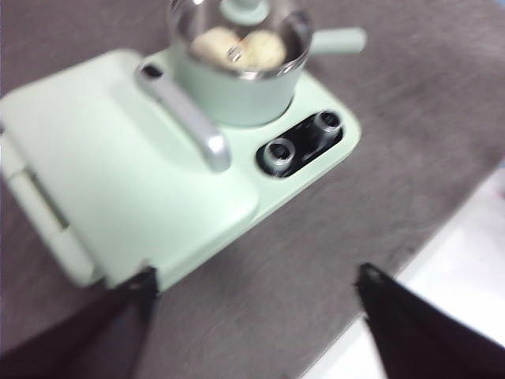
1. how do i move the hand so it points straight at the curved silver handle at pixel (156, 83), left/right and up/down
Adjust 10.2cm to the left and 4.5cm up.
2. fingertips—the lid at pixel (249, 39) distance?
It's 32.3cm.
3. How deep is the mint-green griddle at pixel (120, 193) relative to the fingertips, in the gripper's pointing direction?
20.7cm or so.
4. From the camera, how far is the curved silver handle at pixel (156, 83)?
It's about 35.7cm away.
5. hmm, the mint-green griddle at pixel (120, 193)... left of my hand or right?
Left.
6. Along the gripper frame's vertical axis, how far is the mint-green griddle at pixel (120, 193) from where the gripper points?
Go 4.9cm down.
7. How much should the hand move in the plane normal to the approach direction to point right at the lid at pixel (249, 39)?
It's 1.0cm to the left and 8.7cm up.
